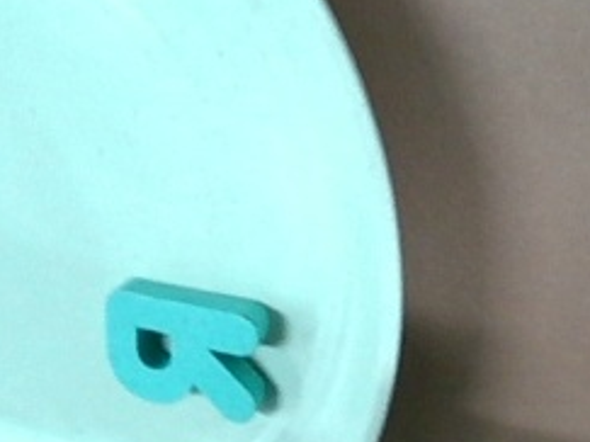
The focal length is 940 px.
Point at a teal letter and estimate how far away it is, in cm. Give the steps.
Pixel: (180, 341)
Edge pixels: (109, 334), (256, 363)
Size in the image = √((256 − 109)² + (363 − 334)²) = 150 px
True size ≈ 3.2 cm
Depth = focal length × true size / size in the image = 940 × 3.2 / 150 = 20.1 cm
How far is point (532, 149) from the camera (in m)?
0.17
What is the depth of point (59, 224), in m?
0.20
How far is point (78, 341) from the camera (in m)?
0.21
